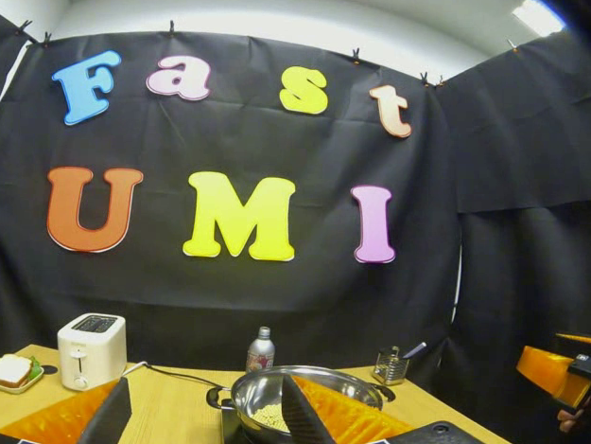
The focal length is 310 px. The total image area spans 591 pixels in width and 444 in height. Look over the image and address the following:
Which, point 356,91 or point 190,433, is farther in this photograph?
point 356,91

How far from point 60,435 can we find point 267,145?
3.279 feet

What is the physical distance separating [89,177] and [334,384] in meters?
0.894

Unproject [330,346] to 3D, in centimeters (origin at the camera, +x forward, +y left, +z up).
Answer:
(89.9, -13.2, -44.1)

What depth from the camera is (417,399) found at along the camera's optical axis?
22.41 inches

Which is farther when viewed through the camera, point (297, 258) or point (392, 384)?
point (297, 258)

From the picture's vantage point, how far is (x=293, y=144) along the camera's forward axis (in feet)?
3.327

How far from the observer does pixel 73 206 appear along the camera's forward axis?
0.717 m

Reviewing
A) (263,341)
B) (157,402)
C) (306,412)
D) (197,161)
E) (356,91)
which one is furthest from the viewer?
(356,91)

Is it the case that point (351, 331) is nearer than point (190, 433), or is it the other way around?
point (190, 433)

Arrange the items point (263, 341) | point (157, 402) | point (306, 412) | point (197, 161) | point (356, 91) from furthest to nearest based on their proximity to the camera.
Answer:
point (356, 91) > point (197, 161) > point (263, 341) > point (157, 402) > point (306, 412)

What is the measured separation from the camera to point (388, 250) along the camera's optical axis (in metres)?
1.007

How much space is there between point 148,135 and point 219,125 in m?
0.234

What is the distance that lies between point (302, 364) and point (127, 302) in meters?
0.592

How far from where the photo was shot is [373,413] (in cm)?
9.7

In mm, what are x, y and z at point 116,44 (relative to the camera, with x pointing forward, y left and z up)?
(839, 613, 829)

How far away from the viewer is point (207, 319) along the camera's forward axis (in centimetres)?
82.0

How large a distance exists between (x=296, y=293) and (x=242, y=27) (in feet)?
4.113

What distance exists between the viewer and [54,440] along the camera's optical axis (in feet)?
0.153

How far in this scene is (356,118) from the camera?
1.094m

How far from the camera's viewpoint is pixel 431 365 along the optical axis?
0.936 meters

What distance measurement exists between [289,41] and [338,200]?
2.780 feet

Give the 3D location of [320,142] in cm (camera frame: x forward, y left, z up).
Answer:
(105.2, -9.9, 32.0)
